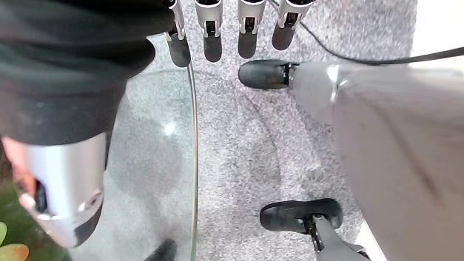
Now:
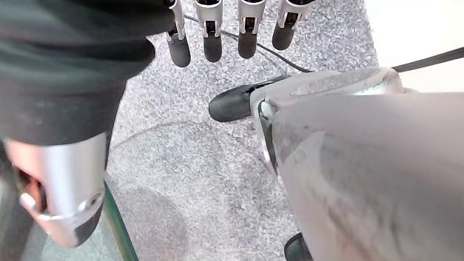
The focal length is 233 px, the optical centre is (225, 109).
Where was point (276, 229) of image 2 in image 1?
[259, 192]
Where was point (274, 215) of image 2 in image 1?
[263, 180]
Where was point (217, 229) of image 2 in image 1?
[209, 176]
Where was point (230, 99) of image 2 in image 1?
[262, 68]
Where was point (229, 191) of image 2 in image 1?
[230, 147]
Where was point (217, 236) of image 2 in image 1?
[206, 181]
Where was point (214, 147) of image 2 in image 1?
[231, 106]
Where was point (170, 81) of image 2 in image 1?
hidden
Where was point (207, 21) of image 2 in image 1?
on the gripper
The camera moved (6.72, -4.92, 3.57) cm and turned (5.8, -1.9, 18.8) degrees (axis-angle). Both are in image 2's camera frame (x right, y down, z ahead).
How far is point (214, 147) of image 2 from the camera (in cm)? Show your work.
Same point in image 1: (231, 106)
Lens distortion: small
With the camera's turn undone = (231, 106) rotated by (-5.8, 1.9, -18.8) degrees = (241, 126)
Disparity in x = 241 − 214 = 27 px
Pixels from centre = 241 − 225 = 16 px
Depth = (focal length × move right − pixels from centre × move ahead) ÷ disparity = (233 × 6.72 − 16 × 3.57) ÷ 27 = (1565.76 − 57.12) ÷ 27 = 1508.64 ÷ 27 = 55.9 cm
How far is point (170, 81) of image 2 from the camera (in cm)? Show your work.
Same point in image 1: hidden, so can't triangulate
Depth ≈ 55.9 cm
